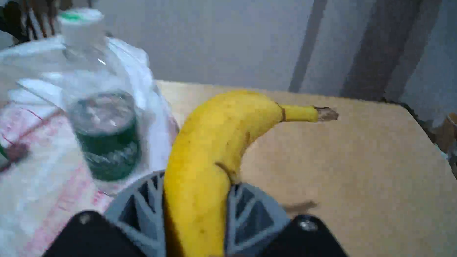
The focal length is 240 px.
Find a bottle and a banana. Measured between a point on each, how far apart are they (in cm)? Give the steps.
Bottle: pixel (98, 99), depth ~ 17.9 cm
Banana: pixel (211, 143), depth ~ 10.6 cm
Gap across the image ~ 8.5 cm
Depth gap = 17.9 - 10.6 = 7.3 cm
Straight-line distance = sqrt(gap across the image**2 + depth gap**2) = sqrt(8.5**2 + 7.3**2) = 11.2 cm
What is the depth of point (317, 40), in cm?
148.2
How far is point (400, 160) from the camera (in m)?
0.307
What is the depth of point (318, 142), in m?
0.336
